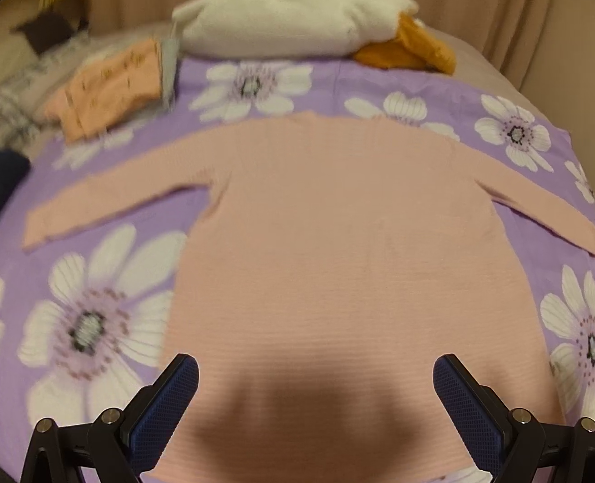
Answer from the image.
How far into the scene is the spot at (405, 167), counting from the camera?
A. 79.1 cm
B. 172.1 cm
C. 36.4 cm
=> C
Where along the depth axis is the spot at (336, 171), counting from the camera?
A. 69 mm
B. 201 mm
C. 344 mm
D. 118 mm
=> C
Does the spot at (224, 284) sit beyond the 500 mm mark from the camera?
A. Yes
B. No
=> B
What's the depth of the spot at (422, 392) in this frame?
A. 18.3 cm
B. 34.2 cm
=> A
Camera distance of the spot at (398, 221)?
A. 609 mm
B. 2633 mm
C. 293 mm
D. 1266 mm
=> C
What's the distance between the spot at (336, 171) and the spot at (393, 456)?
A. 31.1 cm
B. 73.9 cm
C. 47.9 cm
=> A
